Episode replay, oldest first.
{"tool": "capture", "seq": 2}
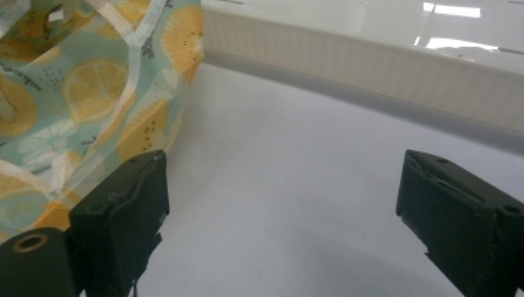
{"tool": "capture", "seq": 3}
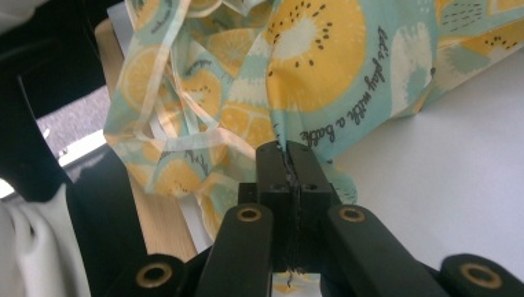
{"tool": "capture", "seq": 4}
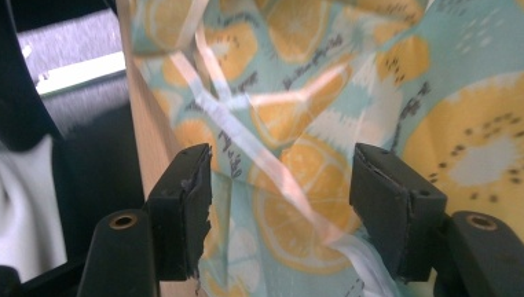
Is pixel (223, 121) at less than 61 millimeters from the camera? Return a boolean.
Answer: false
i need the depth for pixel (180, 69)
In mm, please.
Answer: ~170 millimeters
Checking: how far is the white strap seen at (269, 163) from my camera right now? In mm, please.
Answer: ~127 millimeters
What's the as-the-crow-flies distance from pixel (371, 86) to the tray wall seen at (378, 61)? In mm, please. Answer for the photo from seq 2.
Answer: ~20 millimeters
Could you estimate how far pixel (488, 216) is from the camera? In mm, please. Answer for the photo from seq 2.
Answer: ~64 millimeters
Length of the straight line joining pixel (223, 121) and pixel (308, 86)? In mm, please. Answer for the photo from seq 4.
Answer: ~49 millimeters
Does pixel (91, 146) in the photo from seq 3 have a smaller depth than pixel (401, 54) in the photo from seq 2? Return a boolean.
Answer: false
